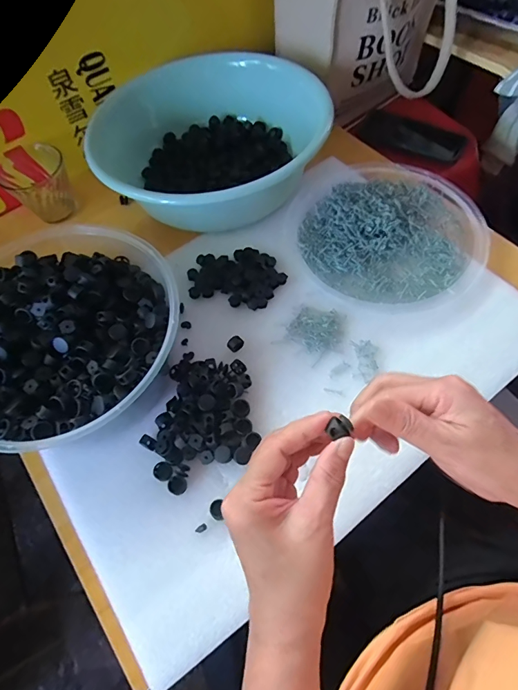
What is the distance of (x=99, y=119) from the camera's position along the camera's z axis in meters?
0.526

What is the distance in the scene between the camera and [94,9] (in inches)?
28.92

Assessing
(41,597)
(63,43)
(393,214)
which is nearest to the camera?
(393,214)

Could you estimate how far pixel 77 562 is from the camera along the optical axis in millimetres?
391

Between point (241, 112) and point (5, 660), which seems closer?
point (241, 112)

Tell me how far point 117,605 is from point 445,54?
2.742 ft

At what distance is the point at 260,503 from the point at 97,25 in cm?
90.0

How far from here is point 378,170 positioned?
57.6 cm

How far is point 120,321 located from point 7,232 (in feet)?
1.198

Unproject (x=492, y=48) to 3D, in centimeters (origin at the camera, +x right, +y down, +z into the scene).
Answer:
(36.6, -46.4, 63.5)

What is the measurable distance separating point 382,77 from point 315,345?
1.601 ft

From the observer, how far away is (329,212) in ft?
1.739

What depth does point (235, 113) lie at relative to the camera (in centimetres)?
63.7

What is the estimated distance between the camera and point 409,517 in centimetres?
49.2

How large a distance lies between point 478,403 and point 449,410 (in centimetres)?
1.9

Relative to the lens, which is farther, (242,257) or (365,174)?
(365,174)

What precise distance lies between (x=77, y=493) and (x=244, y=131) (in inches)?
21.50

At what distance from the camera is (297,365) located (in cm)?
45.6

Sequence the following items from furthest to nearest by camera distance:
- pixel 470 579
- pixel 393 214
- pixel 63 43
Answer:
pixel 63 43 → pixel 393 214 → pixel 470 579

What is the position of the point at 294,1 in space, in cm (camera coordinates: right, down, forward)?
(5.1, -49.8, 58.7)

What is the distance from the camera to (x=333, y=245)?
515 mm

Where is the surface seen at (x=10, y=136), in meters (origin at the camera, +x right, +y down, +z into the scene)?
(-0.338, -0.284, 0.552)

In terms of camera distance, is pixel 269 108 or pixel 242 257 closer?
pixel 242 257
